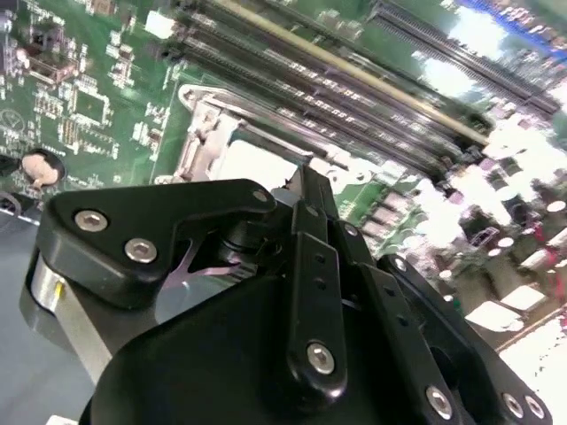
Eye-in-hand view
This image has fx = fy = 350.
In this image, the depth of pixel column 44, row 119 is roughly 186 millimetres.
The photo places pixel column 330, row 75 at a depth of 154 millimetres.
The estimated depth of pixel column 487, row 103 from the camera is 155 millimetres.
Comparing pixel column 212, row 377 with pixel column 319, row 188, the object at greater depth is pixel column 319, row 188.
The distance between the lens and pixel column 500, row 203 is 185 millimetres.
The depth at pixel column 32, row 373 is 164 millimetres.
